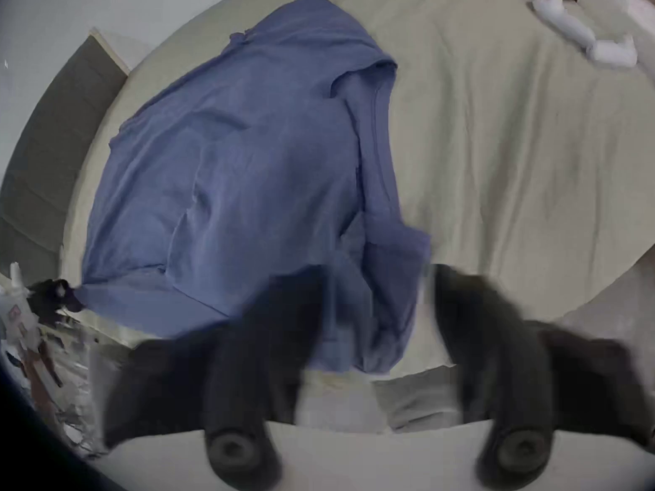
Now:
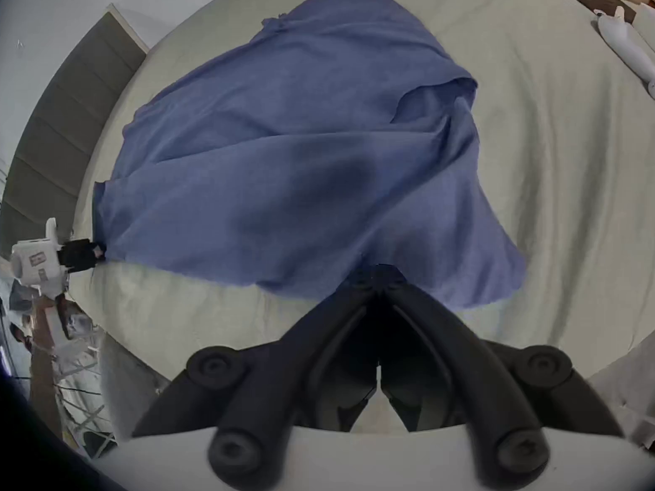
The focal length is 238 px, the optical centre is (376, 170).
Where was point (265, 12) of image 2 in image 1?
[232, 28]
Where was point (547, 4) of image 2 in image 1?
out of view
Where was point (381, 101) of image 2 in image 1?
[319, 88]
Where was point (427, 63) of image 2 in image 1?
[356, 54]
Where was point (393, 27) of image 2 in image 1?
[334, 30]
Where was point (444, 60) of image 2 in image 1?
[372, 49]
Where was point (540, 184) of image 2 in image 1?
[454, 139]
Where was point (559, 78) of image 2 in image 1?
[483, 52]
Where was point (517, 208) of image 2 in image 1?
[431, 160]
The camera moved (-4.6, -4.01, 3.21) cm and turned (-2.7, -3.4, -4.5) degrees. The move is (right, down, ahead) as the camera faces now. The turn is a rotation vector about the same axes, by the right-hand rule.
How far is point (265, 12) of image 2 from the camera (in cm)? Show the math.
In image 1: (232, 28)
Lens distortion: too large to triangulate
Estimated depth ~ 39.0 cm
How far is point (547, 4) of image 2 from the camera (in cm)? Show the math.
In image 1: out of view, so can't triangulate
Estimated depth ~ 26.2 cm
